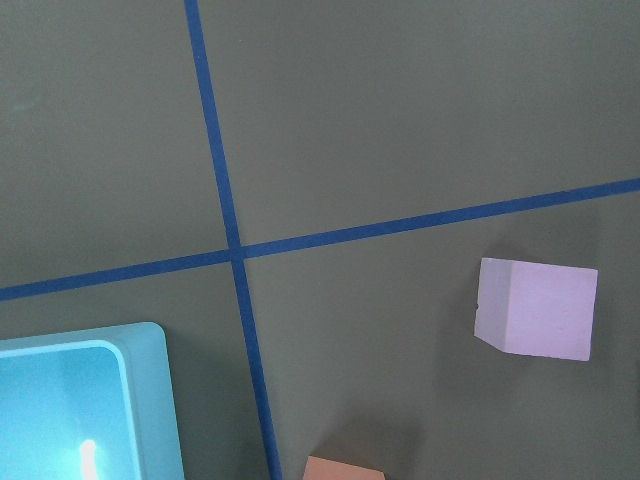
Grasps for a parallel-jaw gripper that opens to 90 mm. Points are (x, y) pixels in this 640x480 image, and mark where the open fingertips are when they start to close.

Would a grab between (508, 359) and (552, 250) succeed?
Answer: Yes

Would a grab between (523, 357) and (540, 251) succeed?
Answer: Yes

